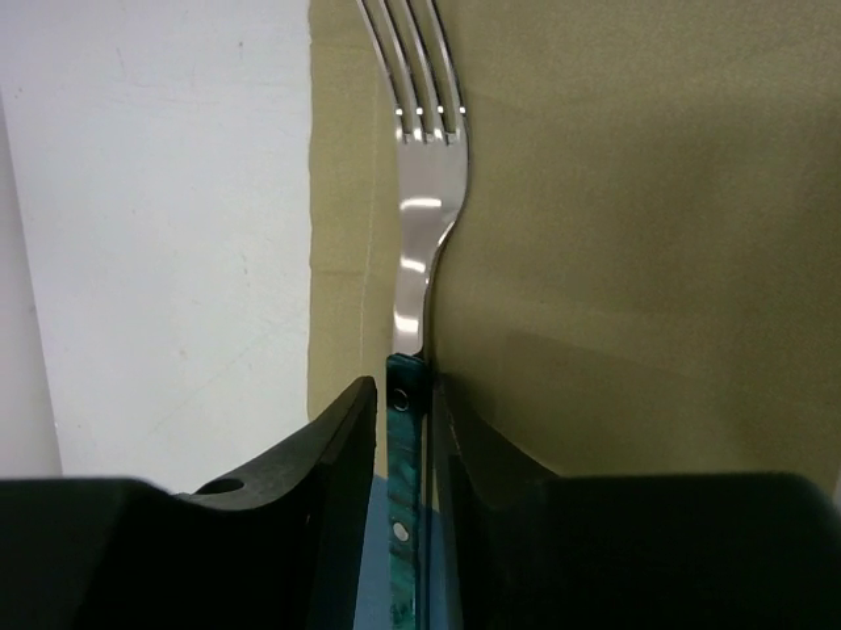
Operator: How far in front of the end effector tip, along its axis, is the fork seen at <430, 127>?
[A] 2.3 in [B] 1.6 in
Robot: [B]
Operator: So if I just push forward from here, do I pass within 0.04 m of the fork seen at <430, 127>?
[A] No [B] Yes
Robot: [A]
